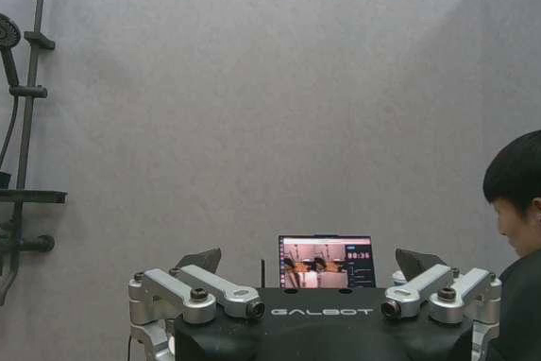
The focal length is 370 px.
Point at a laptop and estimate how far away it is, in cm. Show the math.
Pixel: (328, 260)
Edge pixels: (278, 261), (373, 261)
Span in pixels = 373 - 278 = 95 px
Physical span ≈ 34.4 cm
Depth = focal length * physical span / span in pixels = 370 * 34.4 / 95 = 134.0 cm
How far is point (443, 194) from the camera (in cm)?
158.8
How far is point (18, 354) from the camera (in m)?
1.246
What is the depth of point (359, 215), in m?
1.511
